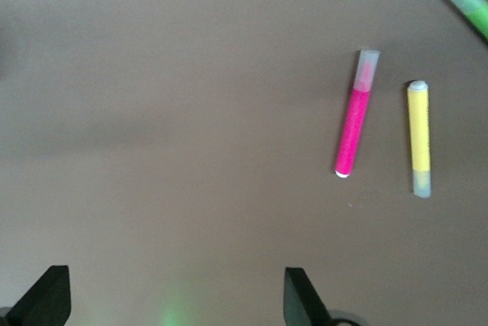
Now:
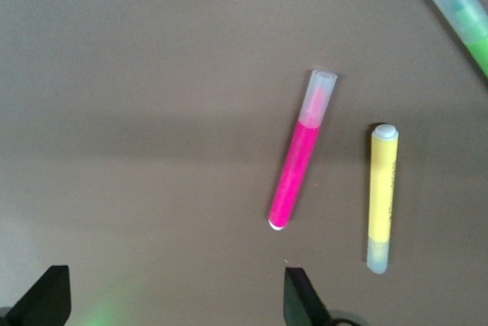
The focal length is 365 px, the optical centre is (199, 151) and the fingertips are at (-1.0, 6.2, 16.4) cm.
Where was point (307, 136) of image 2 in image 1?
[362, 99]
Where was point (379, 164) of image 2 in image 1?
[416, 111]
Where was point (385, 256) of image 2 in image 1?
[428, 182]
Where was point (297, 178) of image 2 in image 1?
[356, 134]
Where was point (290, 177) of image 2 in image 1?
[351, 134]
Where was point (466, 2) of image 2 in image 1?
out of view
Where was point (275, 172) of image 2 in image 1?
[338, 132]
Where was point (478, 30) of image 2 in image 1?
[473, 4]
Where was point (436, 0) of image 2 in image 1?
out of view
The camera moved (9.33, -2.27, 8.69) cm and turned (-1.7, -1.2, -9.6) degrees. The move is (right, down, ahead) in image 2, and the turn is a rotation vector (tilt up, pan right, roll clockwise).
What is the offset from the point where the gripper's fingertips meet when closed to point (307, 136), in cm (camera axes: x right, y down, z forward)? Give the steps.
In image 1: (362, 99)
Lens distortion: small
Corrected for the turn = (362, 99) rotated by (1.7, 1.2, 9.6) degrees = (379, 116)
Shift in x = 379 - 307 = 72 px
Pixels from centre = 379 - 199 = 180 px
Depth = (focal length * move right - pixels from centre * move ahead) / shift = (365 * 9.33 - 180 * 8.69) / 72 = (3405.45 - 1564.2) / 72 = 1841.25 / 72 = 25.6 cm
Right of the camera = (x - centre x) * depth / focal length = (307 - 199) * 25.6 / 365 = 7.6 cm
Down from the camera = (y - centre y) * depth / focal length = (136 - 151) * 25.6 / 365 = -1.1 cm
From the fingertips = (right, down, depth) - fingertips = (7.6, -1.1, 25.6) - (-1.0, 6.2, 16.4) = (8.6, -7.3, 9.2) cm
Between the fingers? no
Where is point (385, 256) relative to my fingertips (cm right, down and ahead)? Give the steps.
In image 1: (428, 182)
Lens distortion: small
Corrected for the turn = (428, 182) rotated by (1.7, 1.2, 9.6) degrees = (430, 210)
Shift in y = 210 - 256 = -46 px
Pixels from centre = 210 - 151 = 59 px
Depth = (focal length * move down - pixels from centre * move ahead) / shift = (365 * (-2.27) - 59 * 8.69) / (-46) = (-828.55 - 512.71) / (-46) = -1341.26 / (-46) = 29.2 cm
Right of the camera = (x - centre x) * depth / focal length = (385 - 199) * 29.2 / 365 = 14.9 cm
Down from the camera = (y - centre y) * depth / focal length = (256 - 151) * 29.2 / 365 = 8.4 cm
From the fingertips = (right, down, depth) - fingertips = (14.9, 8.4, 29.2) - (-1.0, 6.2, 16.4) = (15.9, 2.2, 12.8) cm
Between the fingers? no
